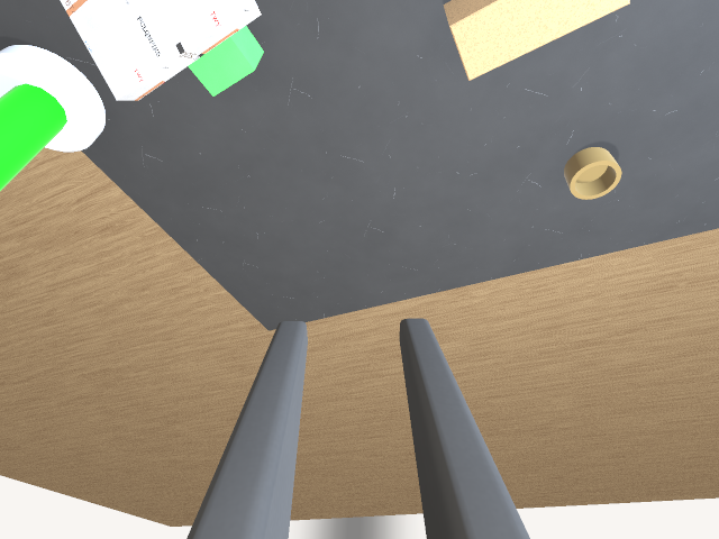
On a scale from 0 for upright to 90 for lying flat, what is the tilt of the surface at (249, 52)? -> 1 deg
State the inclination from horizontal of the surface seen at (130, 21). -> 29 deg
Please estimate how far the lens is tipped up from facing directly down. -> 48 deg
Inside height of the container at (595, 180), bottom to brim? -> 1.9cm
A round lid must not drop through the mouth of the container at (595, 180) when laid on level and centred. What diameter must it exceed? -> 3.5cm
